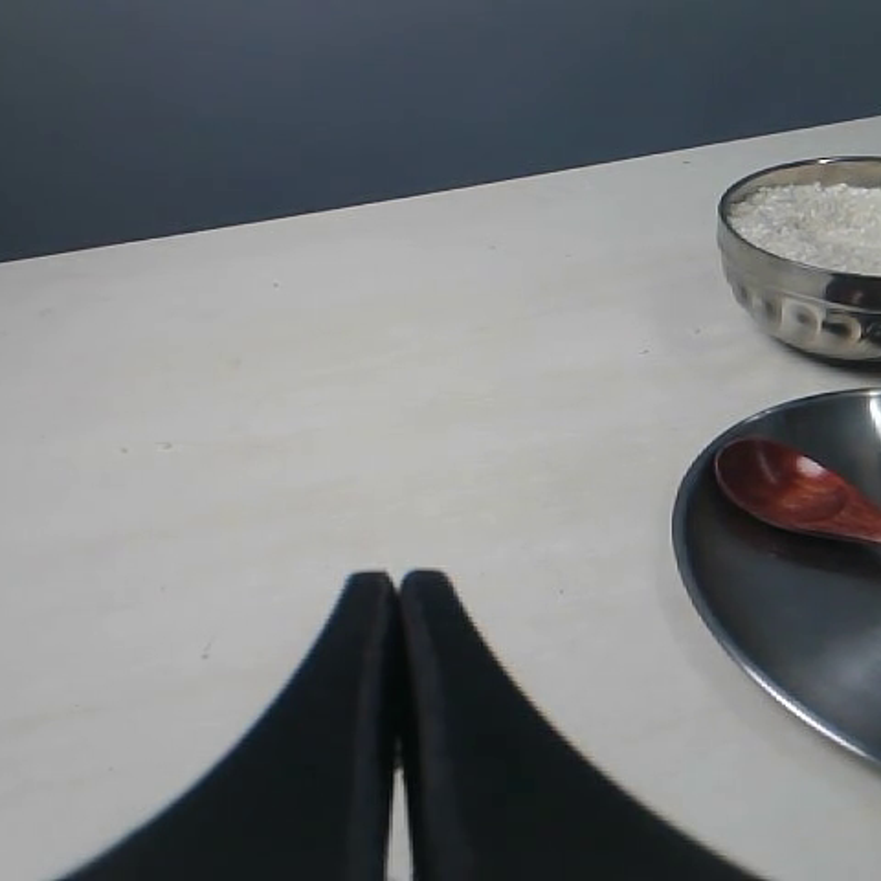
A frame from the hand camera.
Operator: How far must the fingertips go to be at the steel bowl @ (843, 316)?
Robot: About 35.6 centimeters straight-line.
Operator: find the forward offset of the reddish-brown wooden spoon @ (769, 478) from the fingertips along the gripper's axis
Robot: Roughly 23.4 centimeters ahead of the tips.
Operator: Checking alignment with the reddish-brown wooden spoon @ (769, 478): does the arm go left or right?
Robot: Easy: right.
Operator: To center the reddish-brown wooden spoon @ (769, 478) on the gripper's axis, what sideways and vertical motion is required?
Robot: The gripper should go 15.4 centimeters right and 8.8 centimeters down.
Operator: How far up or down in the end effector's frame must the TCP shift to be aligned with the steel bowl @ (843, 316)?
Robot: The up/down offset of the steel bowl @ (843, 316) from the tool axis, in the tool frame, is 3.6 centimeters down.
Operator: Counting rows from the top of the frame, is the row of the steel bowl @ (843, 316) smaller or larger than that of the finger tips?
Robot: The row number is smaller for the steel bowl @ (843, 316).
